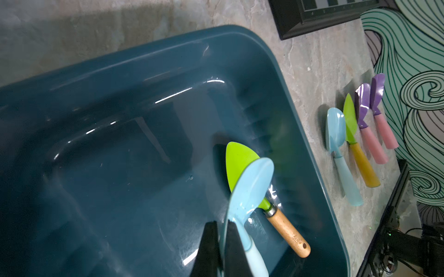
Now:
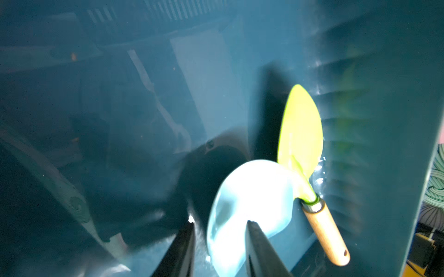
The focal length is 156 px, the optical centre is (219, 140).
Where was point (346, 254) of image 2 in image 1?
[306, 247]
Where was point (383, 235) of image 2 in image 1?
[324, 225]
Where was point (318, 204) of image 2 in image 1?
[272, 209]
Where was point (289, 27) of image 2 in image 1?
[224, 113]
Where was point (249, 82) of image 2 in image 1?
[207, 144]
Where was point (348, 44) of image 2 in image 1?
[256, 115]
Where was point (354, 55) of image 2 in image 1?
[261, 120]
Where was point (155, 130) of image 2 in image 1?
[161, 178]
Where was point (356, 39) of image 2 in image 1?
[258, 114]
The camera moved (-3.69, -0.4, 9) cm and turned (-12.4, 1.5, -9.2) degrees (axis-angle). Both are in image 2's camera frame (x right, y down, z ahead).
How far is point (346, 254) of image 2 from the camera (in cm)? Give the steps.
In image 1: (306, 247)
Lens distortion: small, but non-square pixels can throw off triangulation
Depth ≈ 16.6 cm
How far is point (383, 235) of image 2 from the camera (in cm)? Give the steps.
In image 1: (324, 225)
Lens distortion: small, but non-square pixels can throw off triangulation
Depth ≈ 15.5 cm
